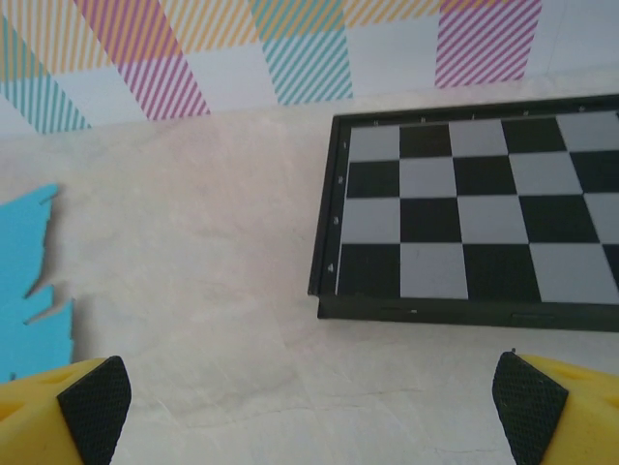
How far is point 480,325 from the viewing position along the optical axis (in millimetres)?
249

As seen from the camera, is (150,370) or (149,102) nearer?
(150,370)

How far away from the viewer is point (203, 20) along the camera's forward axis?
37.8 centimetres

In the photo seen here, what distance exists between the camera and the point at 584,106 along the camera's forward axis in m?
0.294

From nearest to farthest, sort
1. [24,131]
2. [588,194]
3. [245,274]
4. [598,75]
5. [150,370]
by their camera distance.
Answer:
1. [588,194]
2. [150,370]
3. [245,274]
4. [598,75]
5. [24,131]

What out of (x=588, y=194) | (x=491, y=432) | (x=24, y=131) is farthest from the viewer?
(x=24, y=131)

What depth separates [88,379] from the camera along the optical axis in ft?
0.255

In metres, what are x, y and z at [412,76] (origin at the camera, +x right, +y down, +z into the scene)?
(0.114, -0.167, 0.401)

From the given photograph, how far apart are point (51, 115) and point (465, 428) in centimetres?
57.6

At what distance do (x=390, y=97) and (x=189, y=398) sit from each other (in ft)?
1.151

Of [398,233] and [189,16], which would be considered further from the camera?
[189,16]

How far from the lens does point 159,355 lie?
29.0 centimetres

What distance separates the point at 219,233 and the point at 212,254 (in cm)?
2.2

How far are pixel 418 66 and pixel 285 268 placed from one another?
0.838 ft

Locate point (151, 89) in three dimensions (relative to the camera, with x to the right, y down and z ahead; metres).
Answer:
(-0.182, -0.171, 0.448)

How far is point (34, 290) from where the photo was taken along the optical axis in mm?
355

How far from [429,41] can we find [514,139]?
0.484 ft

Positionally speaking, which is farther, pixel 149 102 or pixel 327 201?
pixel 149 102

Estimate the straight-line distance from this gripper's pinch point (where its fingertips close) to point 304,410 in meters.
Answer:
0.172

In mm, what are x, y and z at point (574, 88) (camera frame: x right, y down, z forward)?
(263, -141, 367)

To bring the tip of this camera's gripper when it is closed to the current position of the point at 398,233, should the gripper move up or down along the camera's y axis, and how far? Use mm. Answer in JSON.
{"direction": "up", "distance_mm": 35}

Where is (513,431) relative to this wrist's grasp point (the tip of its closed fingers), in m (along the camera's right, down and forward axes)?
(0.046, 0.010, -0.007)

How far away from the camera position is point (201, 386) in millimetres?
269

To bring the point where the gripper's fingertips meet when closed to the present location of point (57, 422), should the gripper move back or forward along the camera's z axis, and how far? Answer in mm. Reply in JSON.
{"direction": "back", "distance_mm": 24}

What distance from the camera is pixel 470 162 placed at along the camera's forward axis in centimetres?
28.6

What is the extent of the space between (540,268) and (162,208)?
33.0 cm

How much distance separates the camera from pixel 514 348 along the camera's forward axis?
0.242 metres
